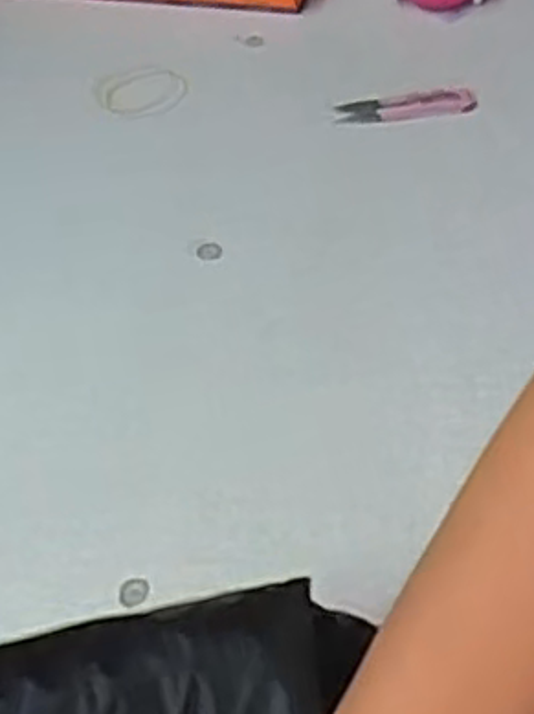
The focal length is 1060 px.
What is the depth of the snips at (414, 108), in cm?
78.6
